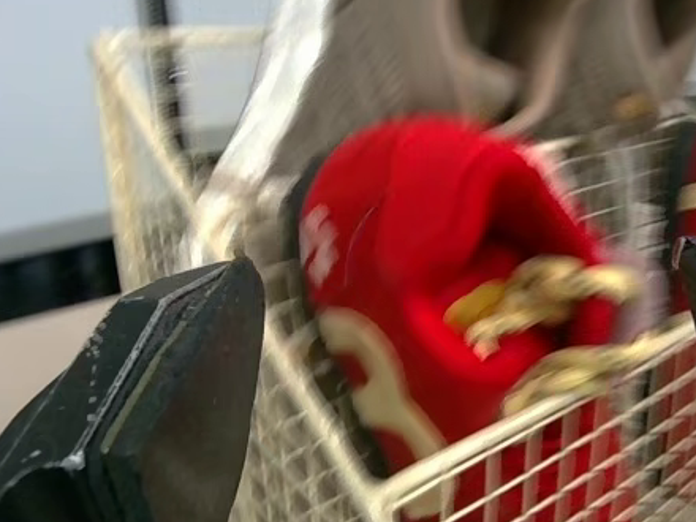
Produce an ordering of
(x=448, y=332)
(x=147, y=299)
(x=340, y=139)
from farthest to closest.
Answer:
(x=340, y=139)
(x=448, y=332)
(x=147, y=299)

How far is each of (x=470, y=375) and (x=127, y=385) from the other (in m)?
0.089

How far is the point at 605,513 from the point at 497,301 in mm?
88

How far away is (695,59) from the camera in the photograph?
0.869 ft

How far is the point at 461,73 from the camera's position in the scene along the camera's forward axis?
0.603 feet

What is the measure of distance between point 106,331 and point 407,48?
13.3 centimetres

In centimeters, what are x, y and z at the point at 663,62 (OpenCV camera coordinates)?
(14.1, -8.9, 26.2)

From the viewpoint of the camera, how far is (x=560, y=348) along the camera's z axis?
0.147 m

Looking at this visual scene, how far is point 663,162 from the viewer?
0.826 ft

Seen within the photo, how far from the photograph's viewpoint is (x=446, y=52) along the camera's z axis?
0.177 meters

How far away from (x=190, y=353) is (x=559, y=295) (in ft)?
0.318

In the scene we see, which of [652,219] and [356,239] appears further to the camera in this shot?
[652,219]

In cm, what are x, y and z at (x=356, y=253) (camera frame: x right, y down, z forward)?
(0.2, -0.2, 14.9)

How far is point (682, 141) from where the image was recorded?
0.248 metres

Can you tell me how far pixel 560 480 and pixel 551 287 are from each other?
0.057 meters

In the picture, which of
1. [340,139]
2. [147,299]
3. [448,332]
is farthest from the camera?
[340,139]

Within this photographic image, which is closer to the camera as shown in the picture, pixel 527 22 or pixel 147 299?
pixel 147 299

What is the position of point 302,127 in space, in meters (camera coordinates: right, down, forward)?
(-0.014, -0.044, 0.205)

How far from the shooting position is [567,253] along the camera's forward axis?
0.483ft

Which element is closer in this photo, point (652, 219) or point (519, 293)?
point (519, 293)

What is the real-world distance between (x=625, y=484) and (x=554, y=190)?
3.90 inches

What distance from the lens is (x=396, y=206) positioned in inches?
5.51

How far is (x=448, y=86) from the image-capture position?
7.12 inches
